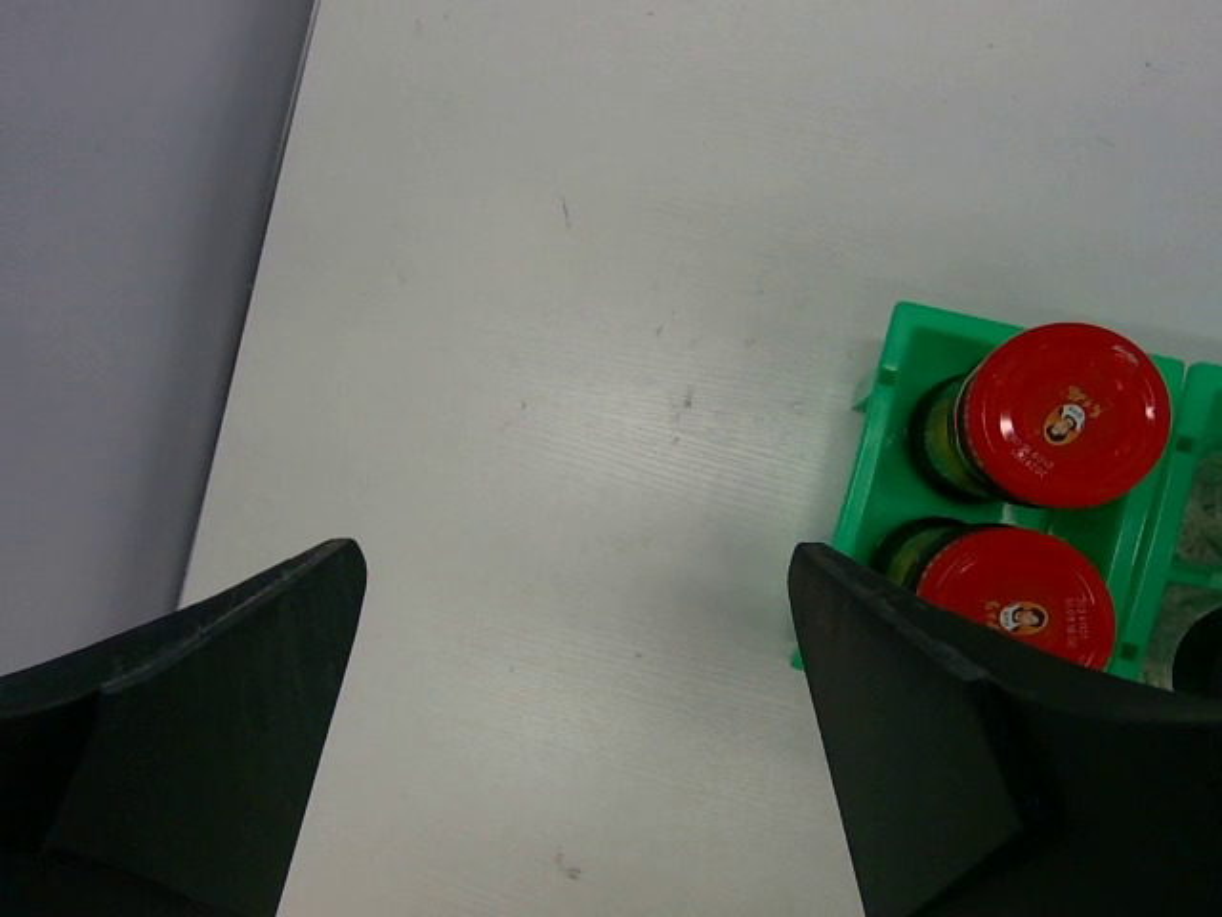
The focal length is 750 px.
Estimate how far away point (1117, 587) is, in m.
0.31
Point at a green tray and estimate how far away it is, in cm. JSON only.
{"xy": [936, 344], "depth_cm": 33.0}
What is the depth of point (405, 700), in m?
0.45
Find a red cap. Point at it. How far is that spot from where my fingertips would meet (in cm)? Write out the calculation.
Where the fingertips would meet: pixel (576, 555), depth ≈ 14.9 cm
Red cap: pixel (1066, 411), depth ≈ 25.9 cm
Ahead = object depth − fingertip depth = 25.9 − 14.9 = 11.0 cm
Right of the fingertips ≈ 16.7 cm
Down from the fingertips ≈ -3.8 cm
Straight-line distance = √(ahead² + right² + down²) = √(11.0² + 16.7² + (-3.8)²) = 20.4 cm
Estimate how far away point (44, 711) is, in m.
0.07
